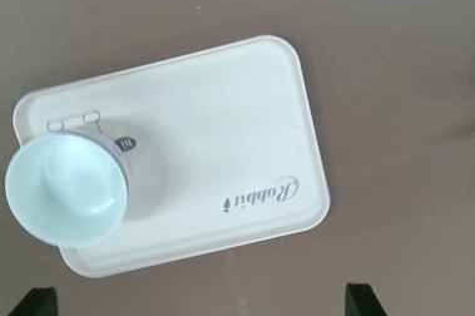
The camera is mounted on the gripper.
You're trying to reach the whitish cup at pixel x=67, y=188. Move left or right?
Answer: Looks like left.
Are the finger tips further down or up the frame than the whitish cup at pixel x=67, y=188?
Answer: The finger tips are further down in the frame.
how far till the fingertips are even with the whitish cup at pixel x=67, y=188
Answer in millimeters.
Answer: Approximately 351 mm.
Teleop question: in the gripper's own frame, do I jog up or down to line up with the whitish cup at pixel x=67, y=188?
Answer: It's down.
